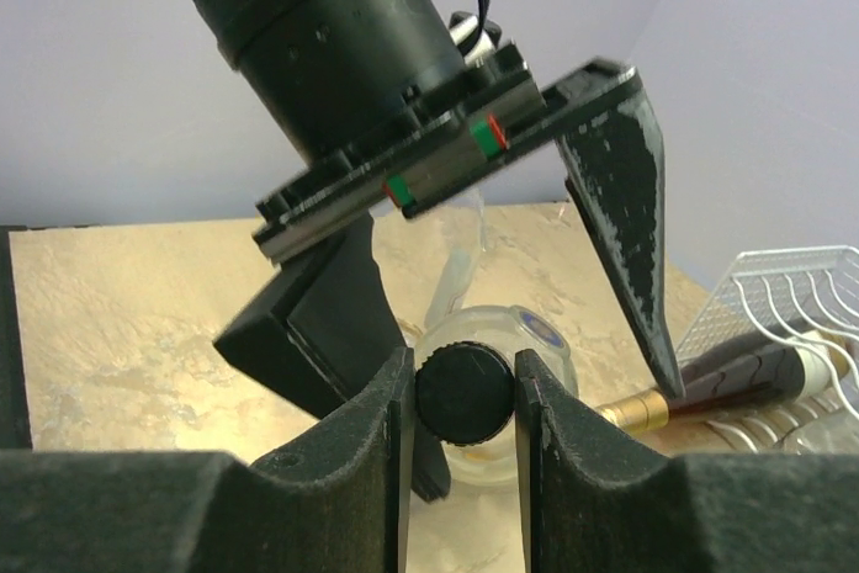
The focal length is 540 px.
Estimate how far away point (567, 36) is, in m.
0.671
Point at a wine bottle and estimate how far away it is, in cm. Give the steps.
Location: (772, 375)
Endpoints: (716, 347), (730, 416)
Size in pixels = √((730 - 716)² + (416 - 347)²) = 70 px
True size ≈ 5.9 cm
Distance = focal length · true size / size in pixels = 540 · 5.9 / 70 = 45.5 cm
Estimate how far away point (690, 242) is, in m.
0.724
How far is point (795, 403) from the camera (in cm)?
48.5
